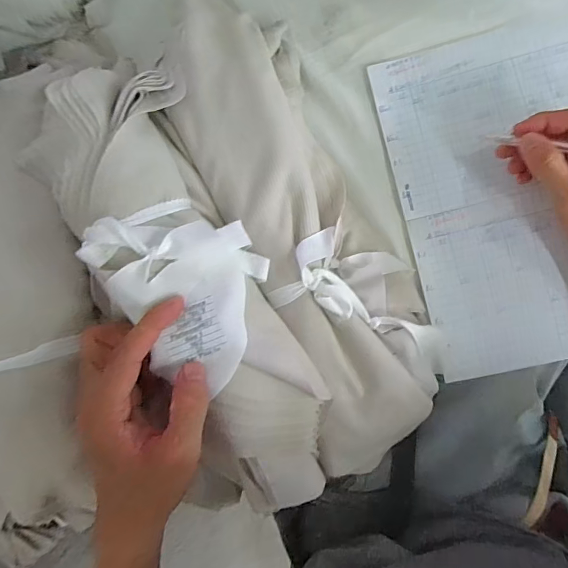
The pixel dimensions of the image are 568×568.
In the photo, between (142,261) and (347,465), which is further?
(347,465)

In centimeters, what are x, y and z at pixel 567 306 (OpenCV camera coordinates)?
(25.4, 2.0, 35.2)

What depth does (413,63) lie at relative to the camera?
361mm

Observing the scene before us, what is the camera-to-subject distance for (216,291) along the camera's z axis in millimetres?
296

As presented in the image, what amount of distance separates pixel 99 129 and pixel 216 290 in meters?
0.148

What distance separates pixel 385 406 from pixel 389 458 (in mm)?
79

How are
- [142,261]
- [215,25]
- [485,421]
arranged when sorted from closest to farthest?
[142,261] → [215,25] → [485,421]

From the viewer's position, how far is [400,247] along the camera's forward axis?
0.381 metres

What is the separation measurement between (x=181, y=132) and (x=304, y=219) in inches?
4.96

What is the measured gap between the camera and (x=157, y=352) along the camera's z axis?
29.6 cm

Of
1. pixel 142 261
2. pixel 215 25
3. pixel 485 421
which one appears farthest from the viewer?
pixel 485 421

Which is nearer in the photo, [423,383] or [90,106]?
[90,106]

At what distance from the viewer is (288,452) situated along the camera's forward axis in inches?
13.24

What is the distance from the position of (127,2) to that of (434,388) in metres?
0.514

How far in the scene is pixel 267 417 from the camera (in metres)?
0.324

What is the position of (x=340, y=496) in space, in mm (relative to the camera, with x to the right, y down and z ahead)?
(58, 199, 433)

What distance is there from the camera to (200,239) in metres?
0.289

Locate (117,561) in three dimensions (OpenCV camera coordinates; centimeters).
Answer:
(-10.4, 17.6, 31.8)

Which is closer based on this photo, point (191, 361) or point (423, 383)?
point (191, 361)

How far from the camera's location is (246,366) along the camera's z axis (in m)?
0.307

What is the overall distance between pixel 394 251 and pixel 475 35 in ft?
0.711

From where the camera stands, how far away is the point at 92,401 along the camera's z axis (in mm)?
304

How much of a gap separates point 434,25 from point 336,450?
1.282ft
